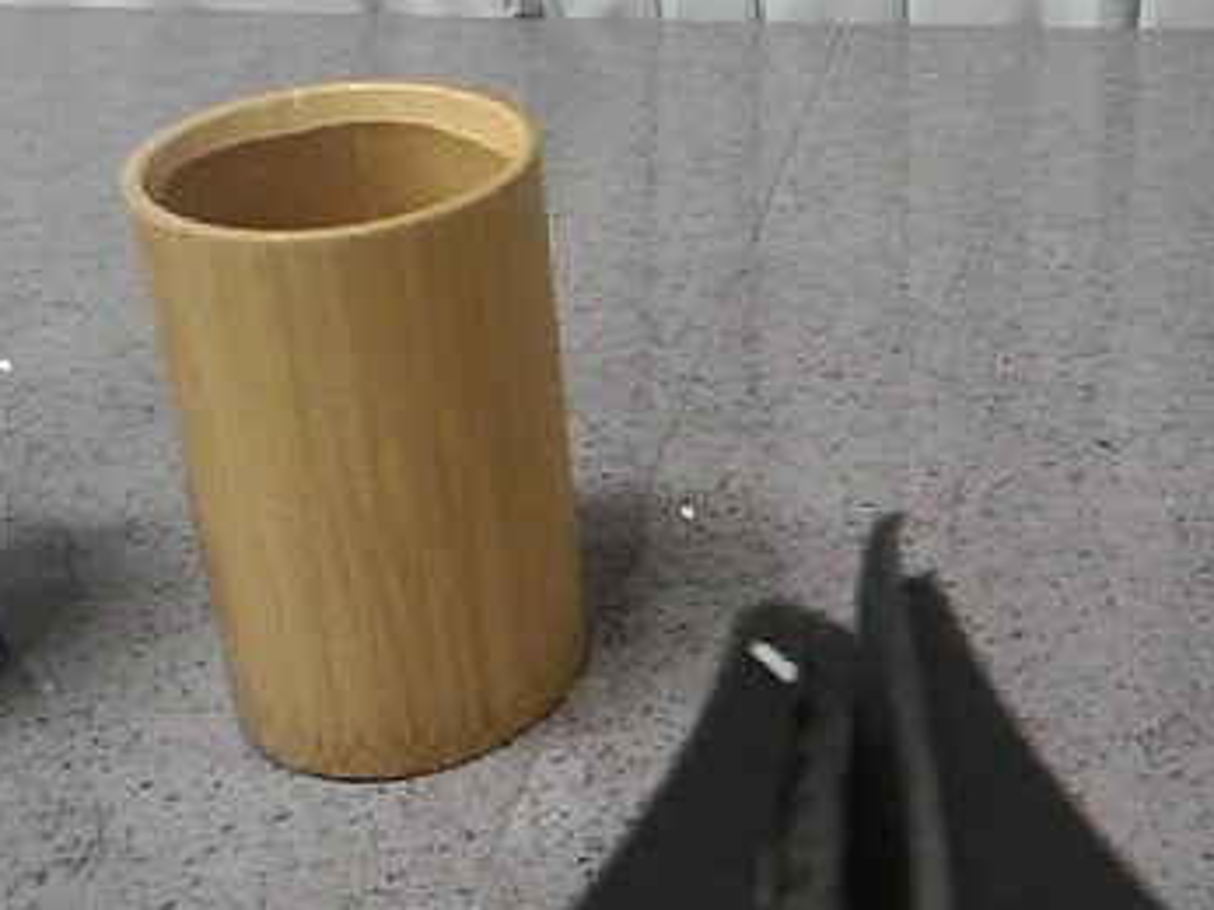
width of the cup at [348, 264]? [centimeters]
Approximately 7.6 cm.

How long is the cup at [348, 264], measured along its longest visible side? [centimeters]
Approximately 15.1 cm.

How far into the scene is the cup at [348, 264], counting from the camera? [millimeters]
Approximately 318 mm.

